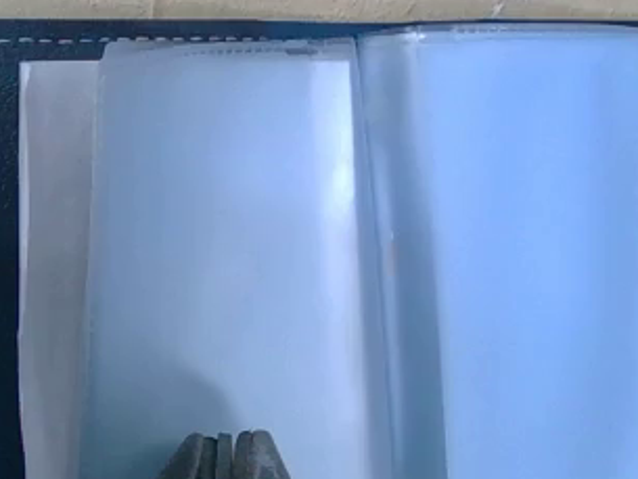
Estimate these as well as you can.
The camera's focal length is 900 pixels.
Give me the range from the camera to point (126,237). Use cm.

13.8 centimetres

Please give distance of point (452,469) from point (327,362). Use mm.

32 millimetres

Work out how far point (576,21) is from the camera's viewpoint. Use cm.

18.9 centimetres

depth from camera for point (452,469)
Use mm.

161 millimetres

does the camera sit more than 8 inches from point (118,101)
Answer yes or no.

no

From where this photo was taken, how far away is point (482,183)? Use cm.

16.3 centimetres

